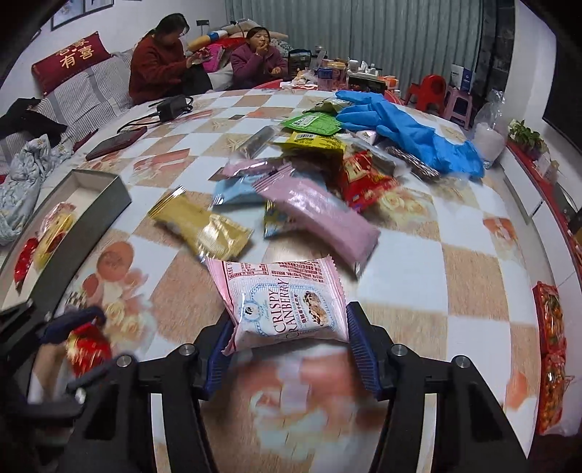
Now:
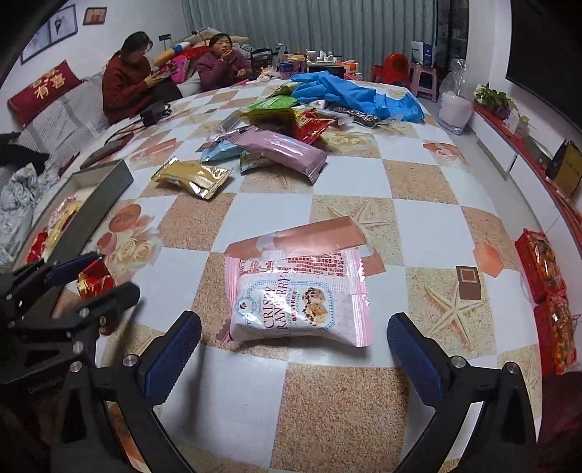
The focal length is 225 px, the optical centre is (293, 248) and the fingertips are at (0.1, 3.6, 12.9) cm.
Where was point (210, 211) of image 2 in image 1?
[218, 297]
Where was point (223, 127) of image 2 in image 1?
[248, 150]
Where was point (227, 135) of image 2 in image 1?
[251, 170]
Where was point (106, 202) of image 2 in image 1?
[98, 225]
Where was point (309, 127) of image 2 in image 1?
[362, 184]
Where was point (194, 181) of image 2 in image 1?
[200, 240]
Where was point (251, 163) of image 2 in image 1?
[280, 226]
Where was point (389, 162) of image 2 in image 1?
[449, 250]
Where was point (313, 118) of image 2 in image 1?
[369, 169]
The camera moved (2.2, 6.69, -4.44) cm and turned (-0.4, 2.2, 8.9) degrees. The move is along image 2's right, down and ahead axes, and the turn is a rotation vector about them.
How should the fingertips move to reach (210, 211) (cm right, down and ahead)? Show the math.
In image 1: (218, 297)
Lens distortion: small
Corrected for the turn = (218, 297) rotated by (0.4, -2.2, -8.9) degrees = (217, 308)
Parallax in y = 308 - 211 = 97 px
Pixels from centre = 308 - 248 = 60 px
Depth = (focal length * move down - pixels from centre * move ahead) / parallax = (225 * 6.69 - 60 * (-4.44)) / 97 = (1505.25 - (-266.4)) / 97 = 1771.65 / 97 = 18.3 cm
Right of the camera ≈ -7.2 cm
Down from the camera ≈ -3.2 cm
Offset = (right, down, depth) - fingertips = (-7.2, -3.2, 18.3) - (0.1, 3.6, 12.9) = (-7.3, -6.8, 5.4) cm
Would closing now pinch that exact spot? no
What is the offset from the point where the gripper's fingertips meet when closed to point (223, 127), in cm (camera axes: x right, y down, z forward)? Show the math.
In image 1: (248, 150)
Lens distortion: too large to triangulate
Estimated depth ≈ 25.8 cm
Right of the camera ≈ -9.3 cm
Down from the camera ≈ -16.2 cm
Offset = (right, down, depth) - fingertips = (-9.3, -16.2, 25.8) - (0.1, 3.6, 12.9) = (-9.4, -19.8, 12.9) cm
Would closing now pinch that exact spot? no
